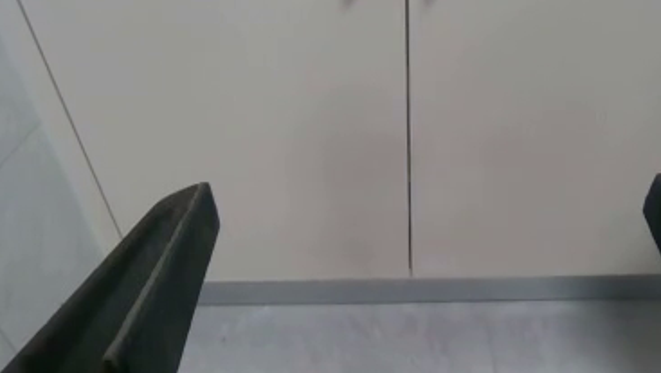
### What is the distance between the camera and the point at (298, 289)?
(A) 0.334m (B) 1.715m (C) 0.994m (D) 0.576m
C

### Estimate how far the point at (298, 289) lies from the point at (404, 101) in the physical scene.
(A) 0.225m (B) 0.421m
B

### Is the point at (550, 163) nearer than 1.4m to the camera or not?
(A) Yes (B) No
A

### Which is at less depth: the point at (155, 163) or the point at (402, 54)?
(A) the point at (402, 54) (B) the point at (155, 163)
A

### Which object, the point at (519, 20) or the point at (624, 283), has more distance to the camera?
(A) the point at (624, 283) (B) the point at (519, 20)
A

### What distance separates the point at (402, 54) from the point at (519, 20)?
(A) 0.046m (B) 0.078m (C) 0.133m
C

